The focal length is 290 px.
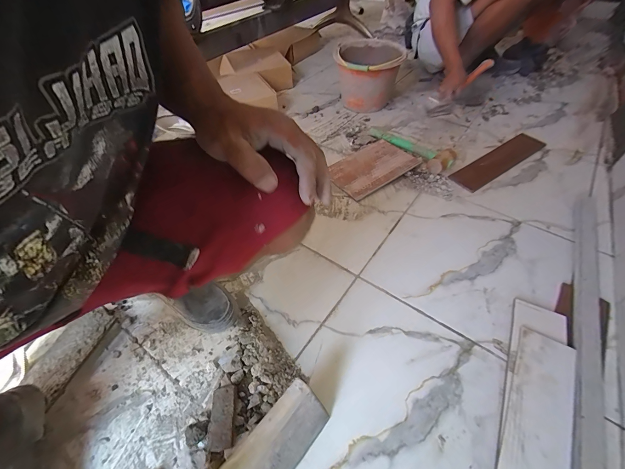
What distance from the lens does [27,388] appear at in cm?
49.9

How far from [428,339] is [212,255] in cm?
48.5

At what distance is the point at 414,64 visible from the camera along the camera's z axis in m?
1.577

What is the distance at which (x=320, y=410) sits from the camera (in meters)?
0.482

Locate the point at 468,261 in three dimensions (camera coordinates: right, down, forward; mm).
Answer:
(378, 65, 704)

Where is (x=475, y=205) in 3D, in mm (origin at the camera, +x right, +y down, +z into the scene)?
(470, -83, 835)

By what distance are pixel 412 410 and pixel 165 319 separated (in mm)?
533

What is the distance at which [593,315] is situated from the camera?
0.579 metres

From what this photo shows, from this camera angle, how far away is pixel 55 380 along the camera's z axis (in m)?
0.546

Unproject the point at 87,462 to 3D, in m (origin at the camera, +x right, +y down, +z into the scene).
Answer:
(-0.375, 0.379, 0.482)

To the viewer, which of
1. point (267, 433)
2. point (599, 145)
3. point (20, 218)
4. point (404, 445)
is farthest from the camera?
point (599, 145)

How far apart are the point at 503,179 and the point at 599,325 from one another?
51.3 centimetres

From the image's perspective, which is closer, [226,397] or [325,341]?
[226,397]

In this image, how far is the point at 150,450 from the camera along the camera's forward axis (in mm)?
490

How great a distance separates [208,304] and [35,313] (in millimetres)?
384

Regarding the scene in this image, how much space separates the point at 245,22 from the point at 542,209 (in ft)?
4.086

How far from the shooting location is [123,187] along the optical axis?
25.8cm

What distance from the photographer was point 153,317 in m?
0.644

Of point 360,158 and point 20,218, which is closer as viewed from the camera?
point 20,218

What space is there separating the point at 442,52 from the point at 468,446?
1240 mm

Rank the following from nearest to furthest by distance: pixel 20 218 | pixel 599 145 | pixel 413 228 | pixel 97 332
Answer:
pixel 20 218, pixel 97 332, pixel 413 228, pixel 599 145

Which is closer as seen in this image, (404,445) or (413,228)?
(404,445)

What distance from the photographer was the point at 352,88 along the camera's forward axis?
1214 mm
